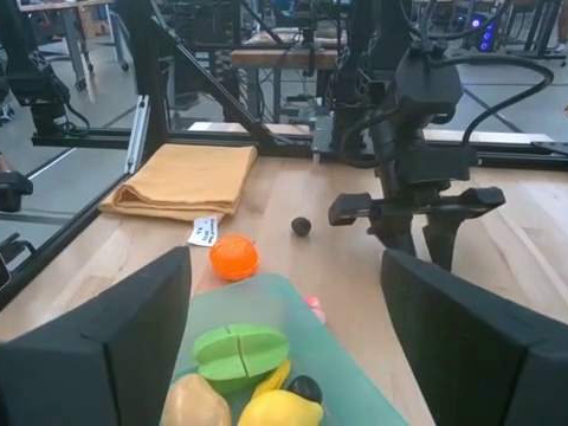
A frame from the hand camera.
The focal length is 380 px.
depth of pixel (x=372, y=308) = 38.3 centimetres.
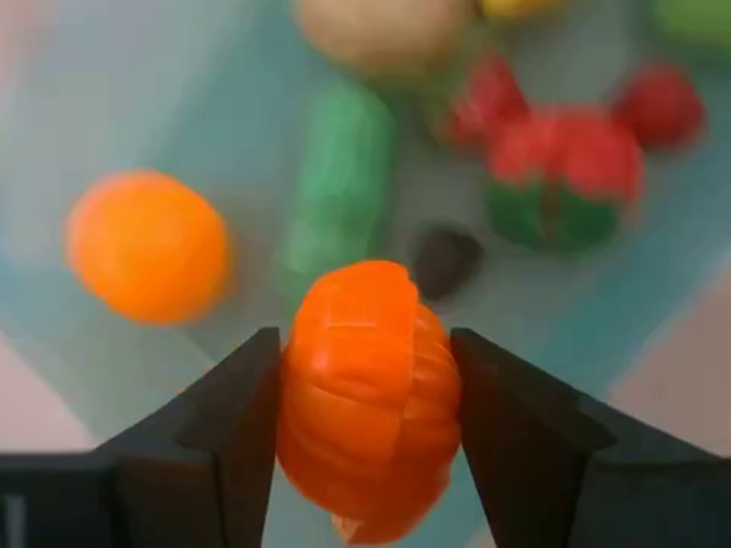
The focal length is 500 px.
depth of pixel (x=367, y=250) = 17.0 centimetres.
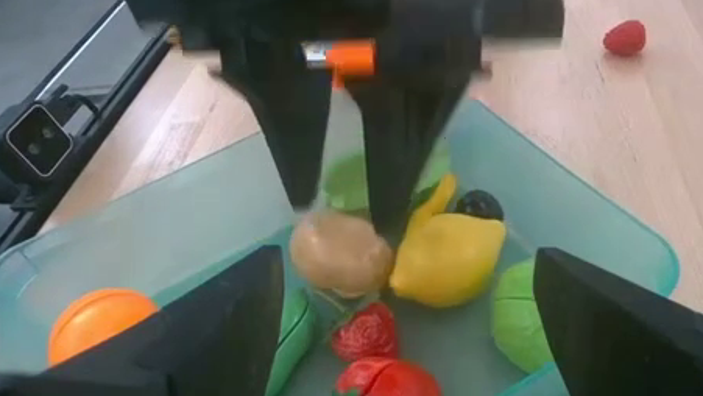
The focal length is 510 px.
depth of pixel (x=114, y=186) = 38.2 centimetres.
